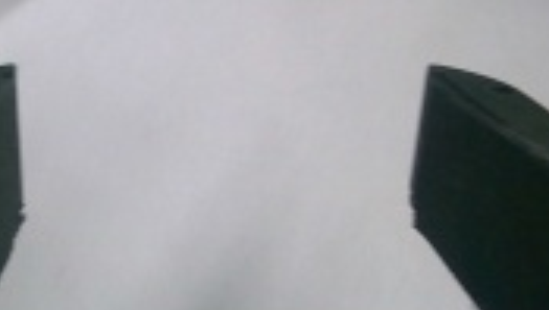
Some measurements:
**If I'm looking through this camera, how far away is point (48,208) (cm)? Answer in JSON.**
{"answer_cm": 17.4}

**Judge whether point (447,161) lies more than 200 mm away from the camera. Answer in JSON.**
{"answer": false}

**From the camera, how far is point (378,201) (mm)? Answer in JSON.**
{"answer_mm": 203}

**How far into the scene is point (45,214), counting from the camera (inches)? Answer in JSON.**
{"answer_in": 6.8}

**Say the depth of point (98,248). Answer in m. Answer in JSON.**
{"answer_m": 0.171}

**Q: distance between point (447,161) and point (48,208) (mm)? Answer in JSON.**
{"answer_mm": 113}

